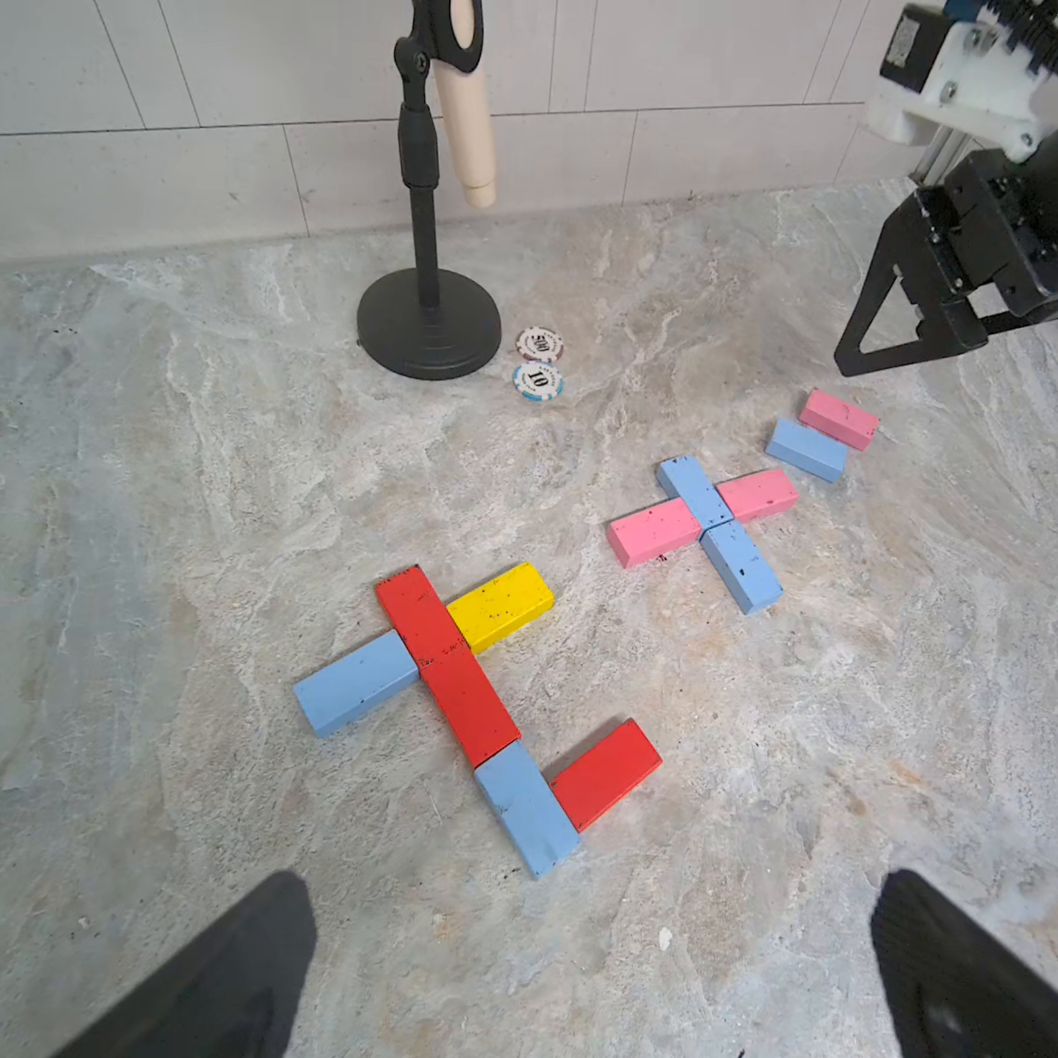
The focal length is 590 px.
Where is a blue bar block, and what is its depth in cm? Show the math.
Pixel: (728, 545)
Edges: (718, 527), (767, 606)
Size in the image = √((767 − 718)² + (606 − 527)²) = 93 px
Real size ≈ 6.1 cm
Distance from the camera = focal length × real size ÷ size in the image = 590 × 6.1 ÷ 93 = 38.7 cm
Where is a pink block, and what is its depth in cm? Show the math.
Pixel: (840, 420)
Edges: (805, 403), (873, 437)
Size in the image = √((873 − 805)² + (437 − 403)²) = 76 px
Real size ≈ 6.2 cm
Distance from the camera = focal length × real size ÷ size in the image = 590 × 6.2 ÷ 76 = 48.1 cm
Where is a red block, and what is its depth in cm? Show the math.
Pixel: (452, 674)
Edges: (397, 574), (497, 751)
Size in the image = √((497 − 397)² + (751 − 574)²) = 203 px
Real size ≈ 11.7 cm
Distance from the camera = focal length × real size ÷ size in the image = 590 × 11.7 ÷ 203 = 34.0 cm
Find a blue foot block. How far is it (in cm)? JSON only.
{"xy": [523, 799], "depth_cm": 30.9}
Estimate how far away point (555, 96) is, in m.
0.553
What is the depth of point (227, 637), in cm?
34.0
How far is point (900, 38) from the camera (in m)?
0.286
